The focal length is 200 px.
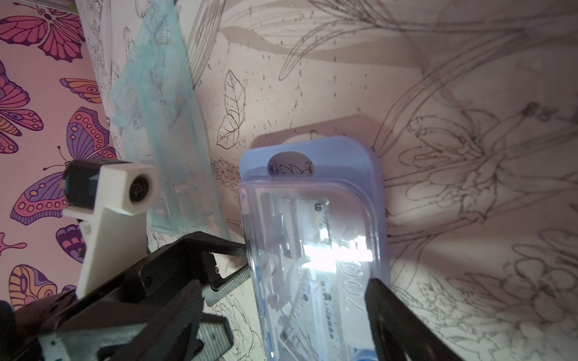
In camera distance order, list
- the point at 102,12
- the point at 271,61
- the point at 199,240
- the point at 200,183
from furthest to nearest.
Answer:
1. the point at 102,12
2. the point at 200,183
3. the point at 199,240
4. the point at 271,61

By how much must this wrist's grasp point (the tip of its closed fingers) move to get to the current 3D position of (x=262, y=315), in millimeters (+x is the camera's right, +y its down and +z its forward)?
(-19, 59, 76)

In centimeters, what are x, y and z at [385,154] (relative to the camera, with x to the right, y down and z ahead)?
(5.0, -1.0, 10.0)

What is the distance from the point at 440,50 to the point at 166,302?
23.4 centimetres

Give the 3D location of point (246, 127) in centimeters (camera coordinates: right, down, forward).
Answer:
(-3.0, -3.8, 16.5)

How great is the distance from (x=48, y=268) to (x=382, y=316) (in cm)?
77.6

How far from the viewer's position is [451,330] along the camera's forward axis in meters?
0.10

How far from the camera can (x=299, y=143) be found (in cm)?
13.1

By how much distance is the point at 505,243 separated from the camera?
79 mm

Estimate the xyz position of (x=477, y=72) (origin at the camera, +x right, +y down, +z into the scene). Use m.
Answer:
(0.071, -0.035, 0.074)

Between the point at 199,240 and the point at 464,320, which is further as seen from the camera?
the point at 199,240

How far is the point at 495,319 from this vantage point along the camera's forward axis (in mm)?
86

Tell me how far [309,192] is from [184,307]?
2.91 inches

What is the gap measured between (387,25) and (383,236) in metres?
0.09

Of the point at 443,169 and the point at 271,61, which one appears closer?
the point at 443,169

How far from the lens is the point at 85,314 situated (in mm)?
108

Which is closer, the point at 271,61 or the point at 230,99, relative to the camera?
the point at 271,61

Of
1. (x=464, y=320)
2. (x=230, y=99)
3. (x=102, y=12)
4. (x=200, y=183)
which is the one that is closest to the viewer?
(x=464, y=320)

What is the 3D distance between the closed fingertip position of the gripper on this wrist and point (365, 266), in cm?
4.3

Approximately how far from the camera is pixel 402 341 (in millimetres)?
69

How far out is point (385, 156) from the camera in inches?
3.96

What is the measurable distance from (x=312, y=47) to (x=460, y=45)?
0.07 metres

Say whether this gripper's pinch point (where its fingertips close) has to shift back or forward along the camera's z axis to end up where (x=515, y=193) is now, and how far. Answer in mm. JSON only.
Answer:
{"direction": "back", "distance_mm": 21}

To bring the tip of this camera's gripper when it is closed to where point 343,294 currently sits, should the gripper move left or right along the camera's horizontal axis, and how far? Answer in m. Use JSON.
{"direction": "right", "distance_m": 0.034}

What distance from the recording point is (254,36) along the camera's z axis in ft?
0.46

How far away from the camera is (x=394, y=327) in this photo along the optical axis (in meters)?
0.07

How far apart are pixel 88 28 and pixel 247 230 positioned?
616mm
